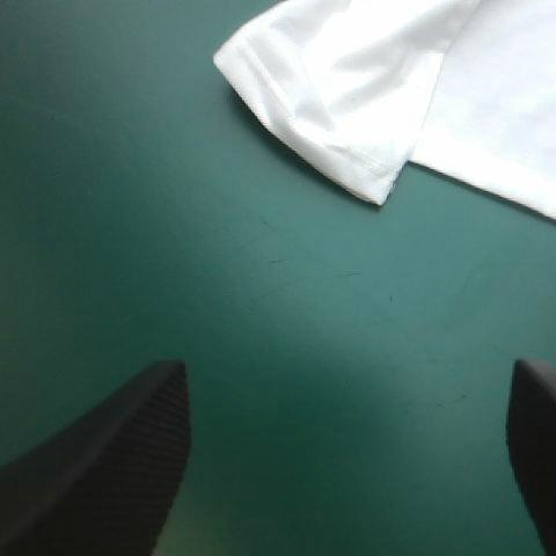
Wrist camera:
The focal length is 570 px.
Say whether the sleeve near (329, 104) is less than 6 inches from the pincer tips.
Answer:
no
